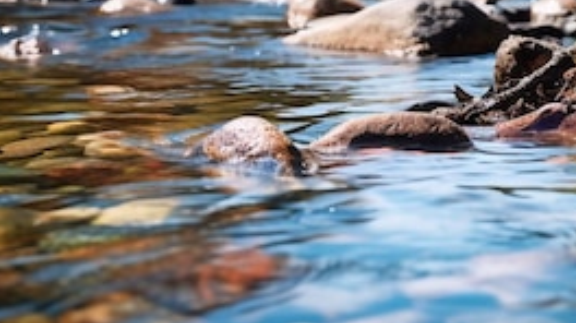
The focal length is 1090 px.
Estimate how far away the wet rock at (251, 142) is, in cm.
314.8
